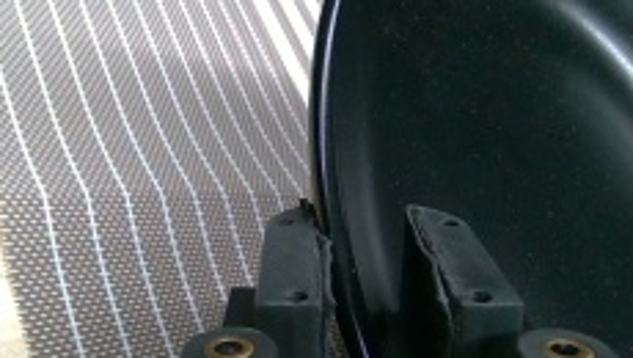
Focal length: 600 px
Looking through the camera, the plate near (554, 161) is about 7.9 inches away.
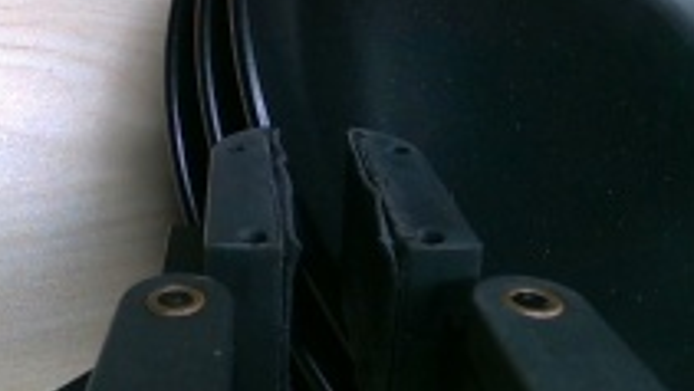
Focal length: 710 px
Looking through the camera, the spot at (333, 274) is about 4.1 inches away.
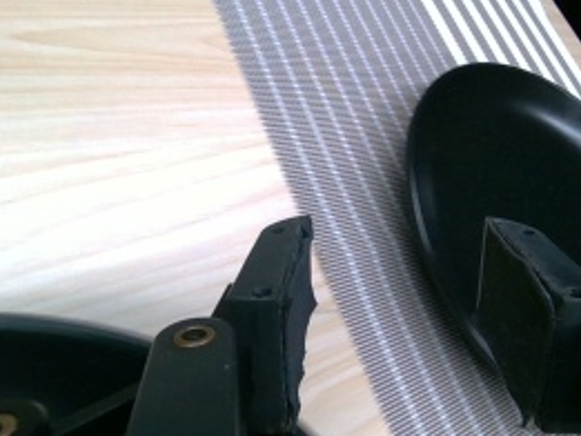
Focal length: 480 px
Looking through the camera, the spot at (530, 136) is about 10.8 inches away.
